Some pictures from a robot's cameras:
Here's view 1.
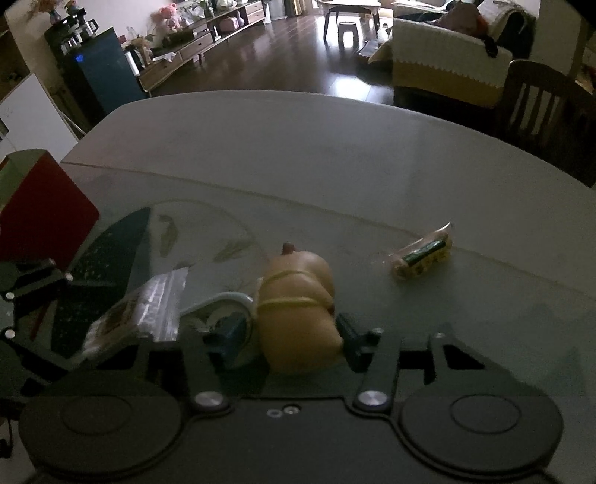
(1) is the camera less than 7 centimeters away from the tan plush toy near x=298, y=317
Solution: no
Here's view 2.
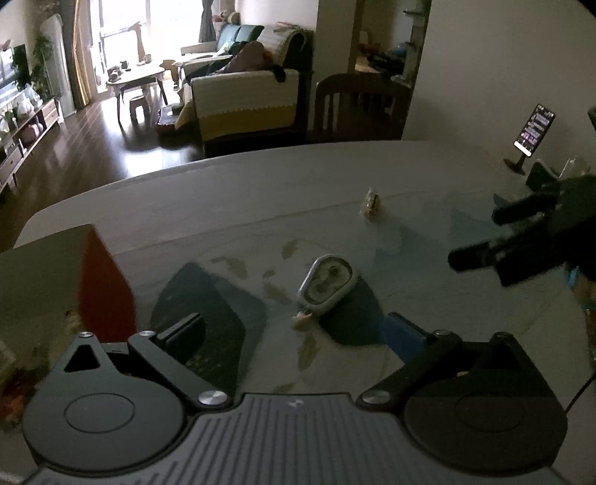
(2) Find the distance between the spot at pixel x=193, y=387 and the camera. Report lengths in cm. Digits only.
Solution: 6.4
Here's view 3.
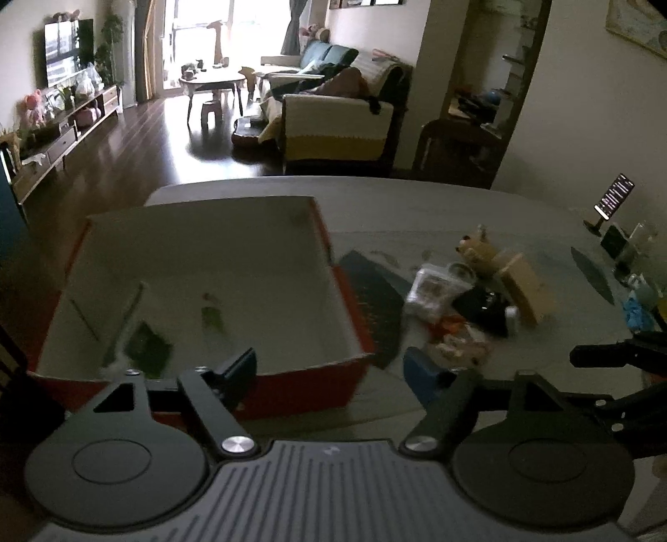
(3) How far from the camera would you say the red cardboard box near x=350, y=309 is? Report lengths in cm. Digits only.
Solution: 25.5
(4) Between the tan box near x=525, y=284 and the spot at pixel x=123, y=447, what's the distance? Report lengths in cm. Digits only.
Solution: 49.3
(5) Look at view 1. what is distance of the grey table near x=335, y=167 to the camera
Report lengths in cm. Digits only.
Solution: 22.5
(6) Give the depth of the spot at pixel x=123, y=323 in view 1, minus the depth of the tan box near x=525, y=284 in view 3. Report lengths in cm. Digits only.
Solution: -24.9
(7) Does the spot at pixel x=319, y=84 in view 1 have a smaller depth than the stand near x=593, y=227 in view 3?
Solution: no
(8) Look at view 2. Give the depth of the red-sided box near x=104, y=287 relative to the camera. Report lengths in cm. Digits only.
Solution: 20.9
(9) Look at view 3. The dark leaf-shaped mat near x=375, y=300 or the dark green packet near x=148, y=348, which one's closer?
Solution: dark green packet
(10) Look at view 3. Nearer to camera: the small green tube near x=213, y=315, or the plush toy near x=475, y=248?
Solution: small green tube
